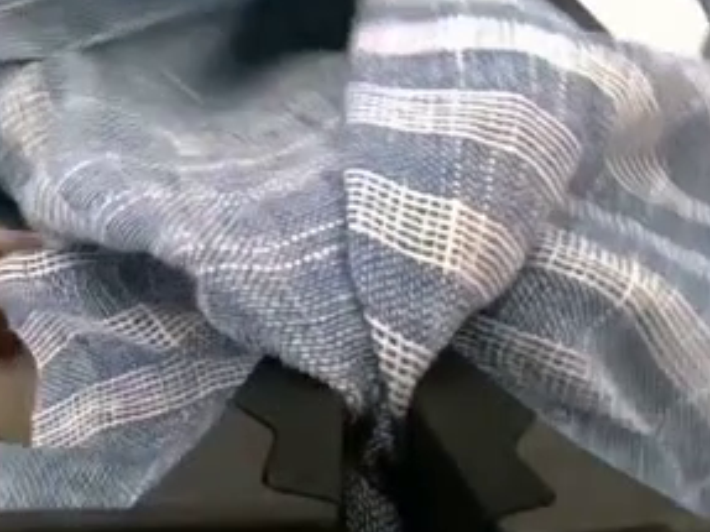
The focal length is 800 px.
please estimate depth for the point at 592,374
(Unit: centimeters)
Its depth is about 9.6 centimeters.
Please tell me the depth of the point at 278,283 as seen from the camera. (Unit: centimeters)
Estimated at 8.5 centimeters.
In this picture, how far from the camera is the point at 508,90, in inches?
Looks like 3.5 inches.
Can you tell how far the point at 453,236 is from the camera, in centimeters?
Maybe 8.5 centimeters.
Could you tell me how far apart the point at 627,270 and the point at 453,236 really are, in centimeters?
Around 2.6 centimeters, point to point.
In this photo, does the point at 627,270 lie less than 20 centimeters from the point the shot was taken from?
Yes
